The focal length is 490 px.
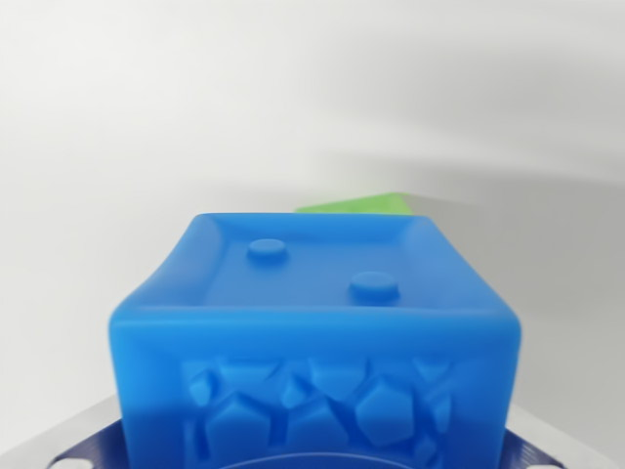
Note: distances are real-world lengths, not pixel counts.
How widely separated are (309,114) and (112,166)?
9.9cm

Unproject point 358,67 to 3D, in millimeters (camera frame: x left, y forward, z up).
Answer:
(-17, 229, 78)

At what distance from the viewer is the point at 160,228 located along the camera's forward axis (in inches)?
9.90

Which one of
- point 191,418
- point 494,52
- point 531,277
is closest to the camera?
point 191,418

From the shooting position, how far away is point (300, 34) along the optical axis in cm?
22.5

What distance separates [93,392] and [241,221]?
0.732 ft

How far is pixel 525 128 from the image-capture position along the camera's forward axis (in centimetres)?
23.5

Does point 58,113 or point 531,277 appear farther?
point 531,277

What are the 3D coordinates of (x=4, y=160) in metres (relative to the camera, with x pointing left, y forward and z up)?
(0.154, 0.242, 0.037)

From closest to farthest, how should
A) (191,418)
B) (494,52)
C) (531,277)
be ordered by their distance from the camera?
1. (191,418)
2. (494,52)
3. (531,277)

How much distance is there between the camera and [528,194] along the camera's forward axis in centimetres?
24.4

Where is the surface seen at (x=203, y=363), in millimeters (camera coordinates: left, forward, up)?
(17, 71, -18)

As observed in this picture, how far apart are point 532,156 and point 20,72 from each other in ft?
0.801

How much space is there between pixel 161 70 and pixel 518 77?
16.4 centimetres

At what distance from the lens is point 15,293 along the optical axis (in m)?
0.262

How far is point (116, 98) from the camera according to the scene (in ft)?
0.765

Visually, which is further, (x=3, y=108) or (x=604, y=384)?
(x=604, y=384)

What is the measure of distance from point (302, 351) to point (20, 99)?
22.9 centimetres

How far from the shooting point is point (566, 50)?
22.5 centimetres

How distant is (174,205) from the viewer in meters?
0.248

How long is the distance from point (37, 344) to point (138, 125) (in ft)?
0.438

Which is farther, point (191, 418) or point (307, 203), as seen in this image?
point (307, 203)

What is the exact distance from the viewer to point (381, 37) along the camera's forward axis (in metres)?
0.225
